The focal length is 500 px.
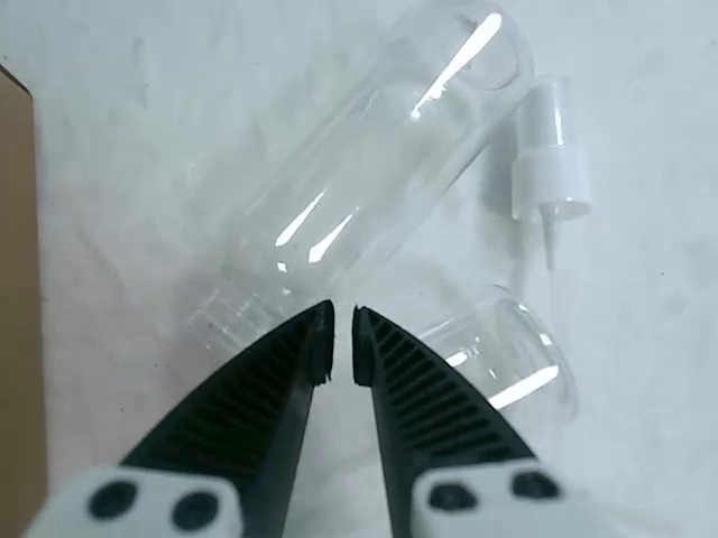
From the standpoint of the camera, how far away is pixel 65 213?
16.0 centimetres

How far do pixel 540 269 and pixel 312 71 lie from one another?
10.2cm

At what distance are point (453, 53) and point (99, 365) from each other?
0.508 feet

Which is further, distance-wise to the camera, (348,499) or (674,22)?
(674,22)

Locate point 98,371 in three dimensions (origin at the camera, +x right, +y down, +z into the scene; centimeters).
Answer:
(-8.2, 3.1, 15.2)

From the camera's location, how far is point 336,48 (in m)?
0.18

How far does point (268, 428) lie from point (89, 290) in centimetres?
9.6

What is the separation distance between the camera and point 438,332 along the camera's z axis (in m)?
0.16

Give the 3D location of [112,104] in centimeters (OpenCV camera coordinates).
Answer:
(-8.5, -5.4, 16.8)

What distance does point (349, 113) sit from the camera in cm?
17.2

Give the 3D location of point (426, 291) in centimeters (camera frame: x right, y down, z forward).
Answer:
(1.8, 0.7, 16.2)

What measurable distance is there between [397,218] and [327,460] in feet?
0.26

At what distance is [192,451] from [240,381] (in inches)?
0.80

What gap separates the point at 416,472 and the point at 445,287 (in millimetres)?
86

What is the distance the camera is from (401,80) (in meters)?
0.18

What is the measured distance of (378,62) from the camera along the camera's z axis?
0.579ft

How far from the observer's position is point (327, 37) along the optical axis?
6.97 inches

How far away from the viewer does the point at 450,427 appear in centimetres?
9.3

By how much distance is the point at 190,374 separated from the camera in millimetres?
153
